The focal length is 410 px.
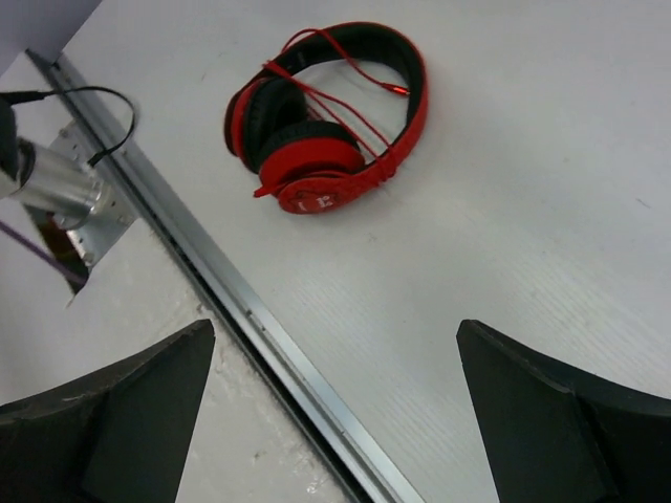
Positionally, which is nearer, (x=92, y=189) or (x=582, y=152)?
(x=582, y=152)

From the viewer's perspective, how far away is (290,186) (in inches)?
12.51

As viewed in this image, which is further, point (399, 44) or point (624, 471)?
point (399, 44)

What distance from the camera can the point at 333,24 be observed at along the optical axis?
0.431m

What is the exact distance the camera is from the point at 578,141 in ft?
1.060

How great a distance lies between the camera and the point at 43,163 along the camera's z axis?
0.427 meters

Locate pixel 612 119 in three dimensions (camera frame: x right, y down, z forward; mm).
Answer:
(212, -105, 318)

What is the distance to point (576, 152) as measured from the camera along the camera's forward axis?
0.322 metres

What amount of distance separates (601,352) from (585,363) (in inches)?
0.51

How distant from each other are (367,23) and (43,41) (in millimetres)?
541

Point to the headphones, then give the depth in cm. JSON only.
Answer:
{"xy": [316, 173], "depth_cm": 31.8}

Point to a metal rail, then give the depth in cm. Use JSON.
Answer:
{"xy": [263, 347], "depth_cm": 38.0}

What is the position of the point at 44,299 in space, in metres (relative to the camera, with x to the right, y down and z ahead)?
(-0.357, 0.054, 0.492)

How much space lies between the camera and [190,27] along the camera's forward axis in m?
0.508

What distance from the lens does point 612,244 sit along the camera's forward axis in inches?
11.81

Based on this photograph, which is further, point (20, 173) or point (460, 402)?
point (20, 173)

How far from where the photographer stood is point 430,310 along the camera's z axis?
13.21 inches

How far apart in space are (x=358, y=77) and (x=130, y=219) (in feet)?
0.970

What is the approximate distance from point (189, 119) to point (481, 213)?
34.4 centimetres
